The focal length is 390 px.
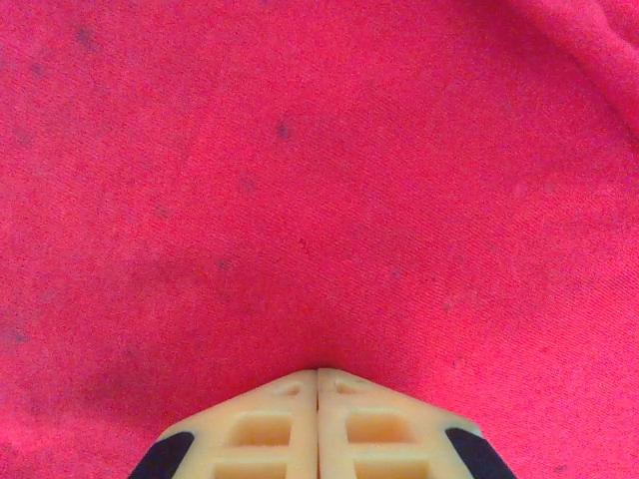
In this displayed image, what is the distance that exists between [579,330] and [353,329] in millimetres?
51

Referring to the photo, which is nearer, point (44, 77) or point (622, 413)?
point (44, 77)

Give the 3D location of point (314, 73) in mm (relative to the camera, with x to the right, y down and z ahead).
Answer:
(0, -32, 74)

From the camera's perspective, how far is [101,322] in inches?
3.24

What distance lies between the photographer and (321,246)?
82mm

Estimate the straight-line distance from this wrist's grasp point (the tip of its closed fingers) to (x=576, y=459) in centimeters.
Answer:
6.6

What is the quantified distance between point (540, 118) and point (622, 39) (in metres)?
0.019

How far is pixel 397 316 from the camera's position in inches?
3.38

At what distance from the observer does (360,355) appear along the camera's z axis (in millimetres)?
88

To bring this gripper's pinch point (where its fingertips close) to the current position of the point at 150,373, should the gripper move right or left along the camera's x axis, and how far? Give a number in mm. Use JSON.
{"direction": "left", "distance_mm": 37}

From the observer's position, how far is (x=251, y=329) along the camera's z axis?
0.278 ft

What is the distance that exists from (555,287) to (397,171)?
44 millimetres

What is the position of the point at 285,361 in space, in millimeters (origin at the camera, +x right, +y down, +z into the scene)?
(-6, 27, 87)

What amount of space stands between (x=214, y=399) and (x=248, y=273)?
31mm

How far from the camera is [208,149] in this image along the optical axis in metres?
0.076

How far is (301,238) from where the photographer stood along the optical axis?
8.1cm

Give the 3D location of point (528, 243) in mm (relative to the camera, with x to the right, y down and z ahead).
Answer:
(46, 1, 84)

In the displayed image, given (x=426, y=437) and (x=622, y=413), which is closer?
(x=426, y=437)

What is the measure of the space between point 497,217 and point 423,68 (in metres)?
0.034

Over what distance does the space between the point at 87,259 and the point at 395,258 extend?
0.064m

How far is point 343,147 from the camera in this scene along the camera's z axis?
7.8cm

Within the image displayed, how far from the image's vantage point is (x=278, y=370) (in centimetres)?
8.8

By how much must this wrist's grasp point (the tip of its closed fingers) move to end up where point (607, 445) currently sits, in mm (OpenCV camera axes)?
(70, 14, 1)
